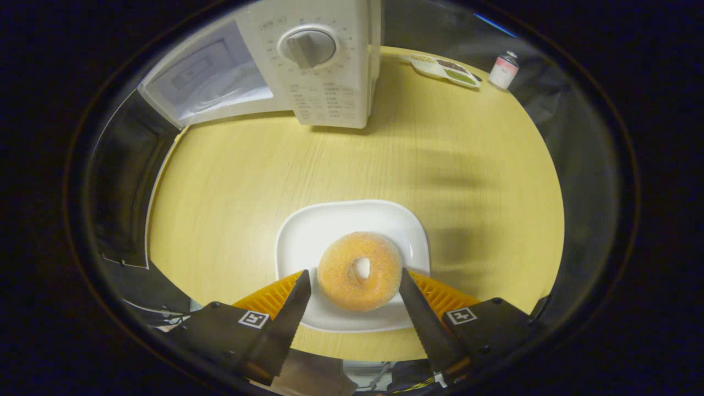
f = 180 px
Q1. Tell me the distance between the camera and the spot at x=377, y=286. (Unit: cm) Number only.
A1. 11.7

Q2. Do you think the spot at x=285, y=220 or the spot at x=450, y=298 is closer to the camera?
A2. spot at x=450, y=298

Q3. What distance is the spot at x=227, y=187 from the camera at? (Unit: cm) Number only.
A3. 18.4

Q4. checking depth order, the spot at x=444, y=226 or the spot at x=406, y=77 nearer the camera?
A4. spot at x=444, y=226

